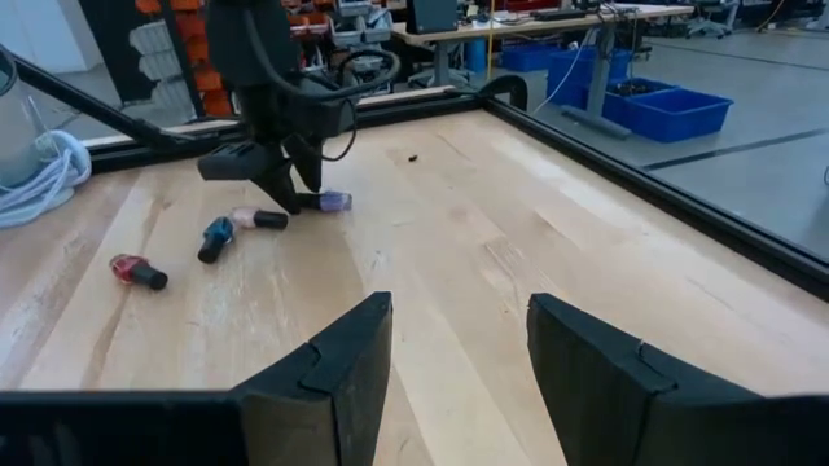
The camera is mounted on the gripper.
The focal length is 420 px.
[request] left/right distance from the fingertips to the teal bottle at (215, 238)
Reply in plain English.
[reply] Roughly 20 cm to the left for the teal bottle at (215, 238).
[request] How far to go forward till I'm level with the teal bottle at (215, 238)? Tell me briefly.
[reply] Something like 27 cm.
[request] how far forward along the tool axis is the pink bottle at (254, 219) relative to the finger tips
Tell me briefly.
[reply] 30 cm along the approach axis.
[request] lateral offset of the pink bottle at (254, 219) from the end effector's fingertips. Tell me briefly.
[reply] 17 cm to the left, roughly.
